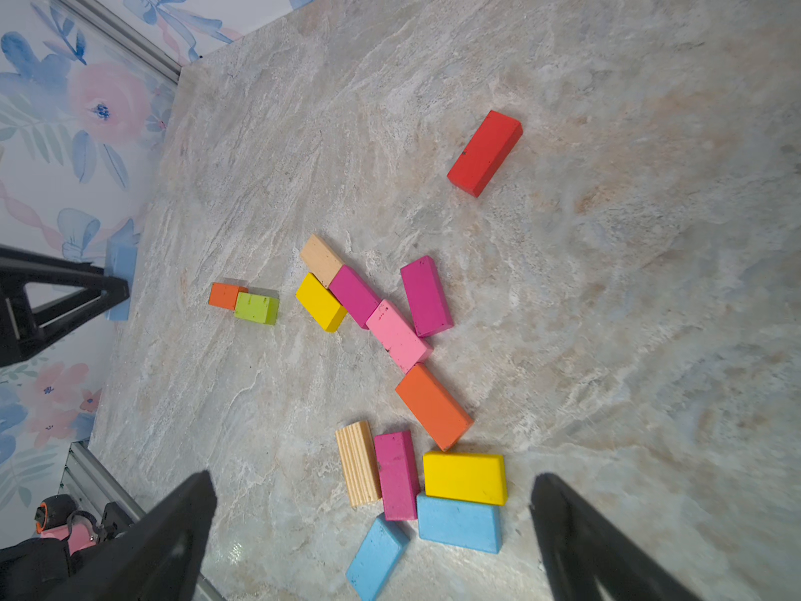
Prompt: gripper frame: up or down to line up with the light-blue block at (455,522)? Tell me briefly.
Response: Go down.

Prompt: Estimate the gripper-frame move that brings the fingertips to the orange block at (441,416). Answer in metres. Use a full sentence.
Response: Move the gripper 0.047 m right, 0.105 m down and 0.135 m forward.

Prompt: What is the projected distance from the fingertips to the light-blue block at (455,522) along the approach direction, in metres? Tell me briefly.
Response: 0.089 m along the approach axis.

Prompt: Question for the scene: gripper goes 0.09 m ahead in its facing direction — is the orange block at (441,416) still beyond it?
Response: yep

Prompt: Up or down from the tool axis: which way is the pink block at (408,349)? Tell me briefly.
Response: It's down in the gripper's frame.

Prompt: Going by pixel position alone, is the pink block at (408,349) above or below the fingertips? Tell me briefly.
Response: The pink block at (408,349) appears above the fingertips in the picture.

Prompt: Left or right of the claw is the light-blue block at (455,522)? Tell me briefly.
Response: Right, judging by the image.

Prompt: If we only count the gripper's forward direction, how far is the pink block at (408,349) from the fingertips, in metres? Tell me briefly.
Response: The pink block at (408,349) is 0.178 m ahead.

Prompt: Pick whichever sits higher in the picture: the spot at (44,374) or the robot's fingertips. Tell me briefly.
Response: In the picture, the spot at (44,374) appears higher than the robot's fingertips.

